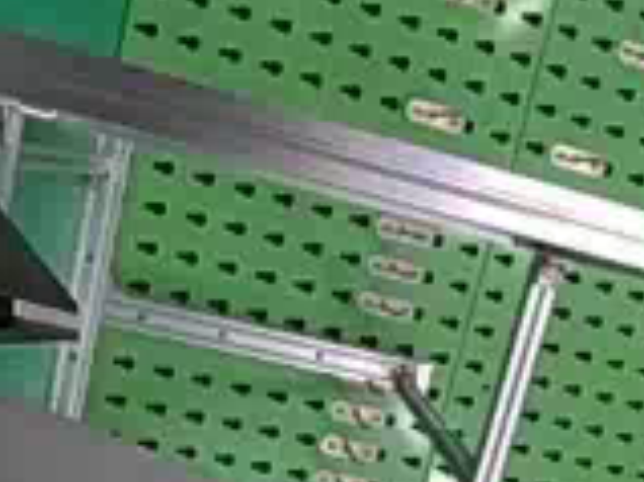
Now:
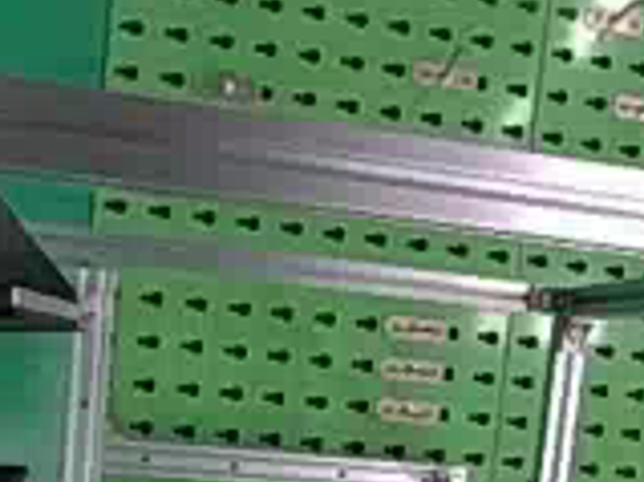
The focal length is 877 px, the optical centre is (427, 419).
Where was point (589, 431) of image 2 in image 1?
[546, 348]
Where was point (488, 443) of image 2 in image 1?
[454, 346]
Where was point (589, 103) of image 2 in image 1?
[596, 42]
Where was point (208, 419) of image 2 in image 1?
[203, 287]
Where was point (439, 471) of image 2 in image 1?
[407, 365]
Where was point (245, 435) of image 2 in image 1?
[234, 307]
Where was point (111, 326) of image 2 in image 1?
[123, 188]
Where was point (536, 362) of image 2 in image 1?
[510, 281]
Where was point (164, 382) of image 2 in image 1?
[165, 247]
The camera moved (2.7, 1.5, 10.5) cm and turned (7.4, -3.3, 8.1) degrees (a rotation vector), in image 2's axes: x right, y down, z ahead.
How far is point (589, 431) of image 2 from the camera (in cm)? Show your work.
Match in image 1: (546, 348)
Lens distortion: small
Without the rotation = (546, 348) rotated by (-7.4, 3.3, -8.1) degrees = (594, 441)
Disparity in y = 441 - 431 = 10 px
Pixels from centre = 441 - 419 = 22 px
Depth = (focal length * move down - pixels from centre * move ahead) / disparity = (877 * 1.5 - 22 * 10.5) / 10 = (1315.5 - 231) / 10 = 1084.5 / 10 = 108.5 cm
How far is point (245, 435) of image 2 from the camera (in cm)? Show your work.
Match in image 1: (234, 307)
Lens distortion: small
Without the rotation = (234, 307) rotated by (-7.4, 3.3, -8.1) degrees = (282, 445)
Disparity in x = 282 - 245 = 37 px
Pixels from centre = 282 - 427 = -145 px
Depth = (focal length * move right - pixels from centre * move ahead) / disparity = (877 * 2.7 - (-145) * 10.5) / 37 = (2367.9 - (-1522.5)) / 37 = 3890.4 / 37 = 105.1 cm
